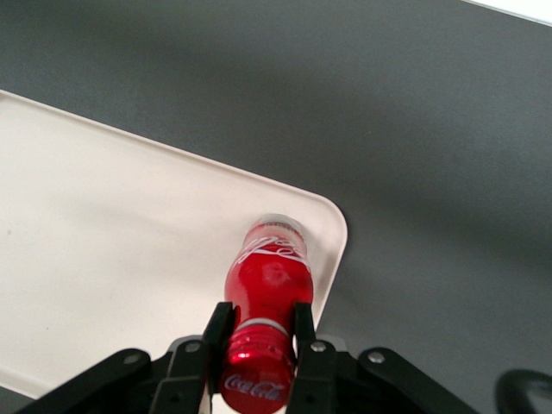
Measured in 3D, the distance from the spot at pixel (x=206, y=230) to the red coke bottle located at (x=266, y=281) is 15.7 cm.
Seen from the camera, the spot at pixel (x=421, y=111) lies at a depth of 28.7 cm.
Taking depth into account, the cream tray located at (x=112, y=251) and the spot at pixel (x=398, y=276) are 25.9 cm apart.
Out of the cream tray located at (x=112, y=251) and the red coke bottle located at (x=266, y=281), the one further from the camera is the cream tray.
